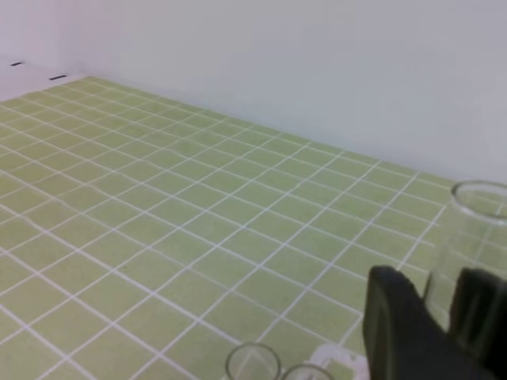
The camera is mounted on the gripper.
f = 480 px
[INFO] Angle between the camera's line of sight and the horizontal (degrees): 29 deg
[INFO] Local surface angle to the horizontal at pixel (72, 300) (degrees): 0 deg
